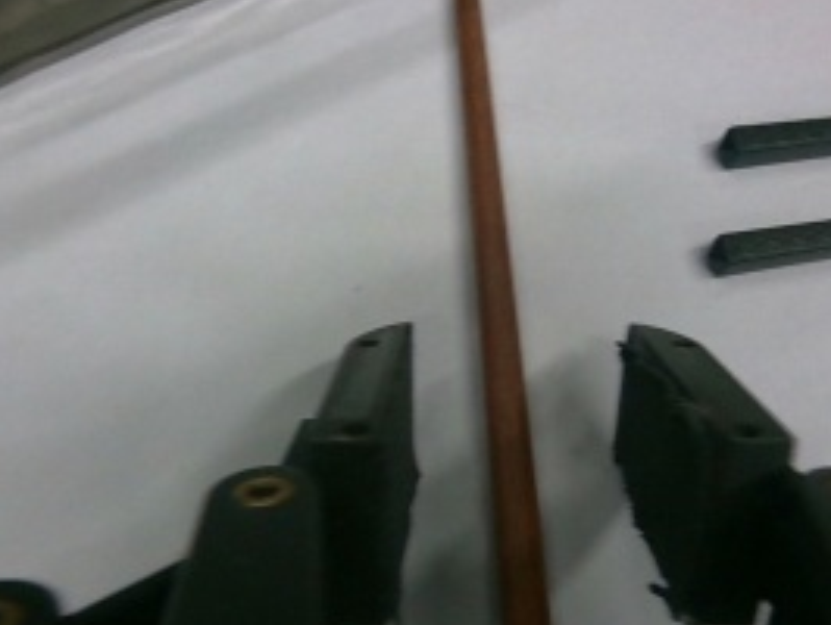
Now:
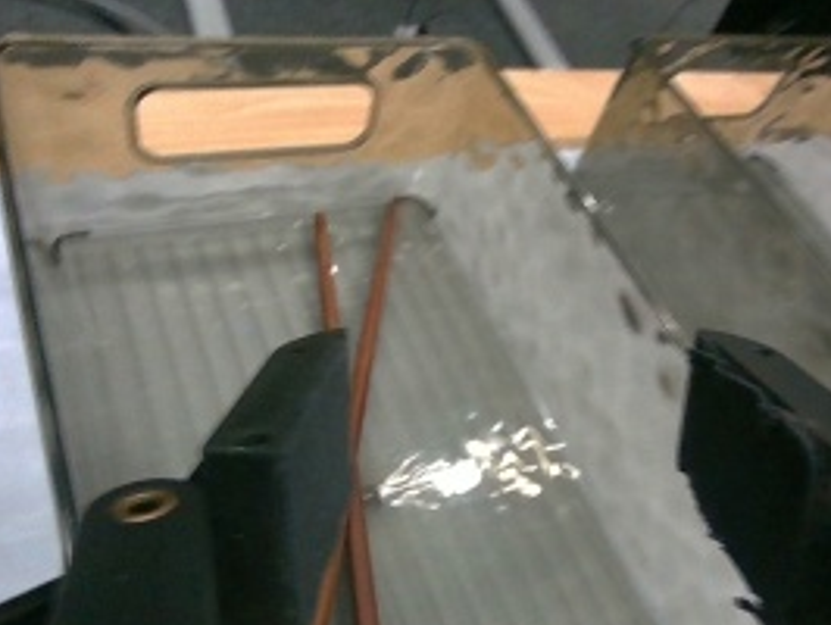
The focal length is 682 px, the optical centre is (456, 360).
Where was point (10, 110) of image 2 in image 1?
out of view
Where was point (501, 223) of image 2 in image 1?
out of view
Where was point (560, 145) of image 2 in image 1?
out of view
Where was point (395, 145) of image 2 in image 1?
out of view
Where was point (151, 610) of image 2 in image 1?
on the gripper
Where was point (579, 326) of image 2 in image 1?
out of view
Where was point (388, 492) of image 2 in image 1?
out of view
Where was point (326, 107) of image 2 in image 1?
out of view
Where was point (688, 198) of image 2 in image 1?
out of view
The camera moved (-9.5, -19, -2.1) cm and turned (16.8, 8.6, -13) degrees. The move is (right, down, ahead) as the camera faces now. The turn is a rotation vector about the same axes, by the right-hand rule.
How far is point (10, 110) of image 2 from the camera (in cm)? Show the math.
Same point in image 1: out of view, so can't triangulate
Depth ≈ 18.9 cm
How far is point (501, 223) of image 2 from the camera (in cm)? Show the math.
Same point in image 1: out of view, so can't triangulate
Depth ≈ 25.4 cm
